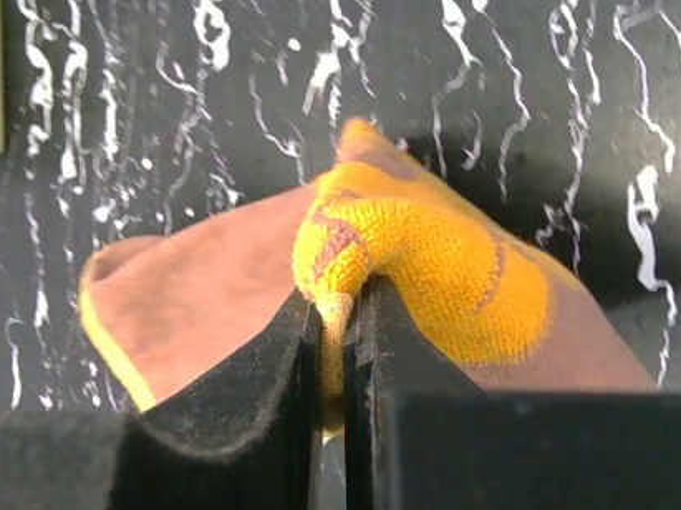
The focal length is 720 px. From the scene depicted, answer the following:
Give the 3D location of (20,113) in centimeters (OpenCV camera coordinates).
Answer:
(-23.8, -10.6, 54.2)

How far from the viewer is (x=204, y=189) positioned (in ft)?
1.458

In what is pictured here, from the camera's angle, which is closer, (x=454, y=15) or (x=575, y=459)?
(x=575, y=459)

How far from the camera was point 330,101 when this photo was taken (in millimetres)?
389

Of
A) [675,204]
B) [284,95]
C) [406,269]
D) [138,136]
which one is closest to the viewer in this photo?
[406,269]

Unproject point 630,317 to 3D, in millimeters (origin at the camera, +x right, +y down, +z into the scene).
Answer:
(128, 27, 311)

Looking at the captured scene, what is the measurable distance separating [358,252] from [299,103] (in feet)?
0.902

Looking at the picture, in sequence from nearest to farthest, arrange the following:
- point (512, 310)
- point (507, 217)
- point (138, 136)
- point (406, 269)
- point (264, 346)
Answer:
point (264, 346) → point (406, 269) → point (512, 310) → point (507, 217) → point (138, 136)

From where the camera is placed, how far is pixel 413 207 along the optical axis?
154mm

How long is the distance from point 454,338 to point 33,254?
455 mm

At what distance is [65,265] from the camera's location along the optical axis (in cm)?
52.6

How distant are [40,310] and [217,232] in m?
0.205

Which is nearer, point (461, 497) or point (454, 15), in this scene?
point (461, 497)

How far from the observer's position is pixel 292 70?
15.80 inches

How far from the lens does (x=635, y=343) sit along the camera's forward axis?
311mm

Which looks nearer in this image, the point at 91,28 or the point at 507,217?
the point at 507,217

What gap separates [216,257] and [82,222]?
0.145 m

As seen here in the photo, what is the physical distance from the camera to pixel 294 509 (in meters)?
0.094

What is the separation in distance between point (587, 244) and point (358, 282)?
0.211 metres

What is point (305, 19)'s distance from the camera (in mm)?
394

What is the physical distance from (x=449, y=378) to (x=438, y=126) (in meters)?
0.278

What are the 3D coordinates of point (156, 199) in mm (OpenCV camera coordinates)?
(-117, -36, 469)

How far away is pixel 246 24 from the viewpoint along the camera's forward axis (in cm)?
41.7
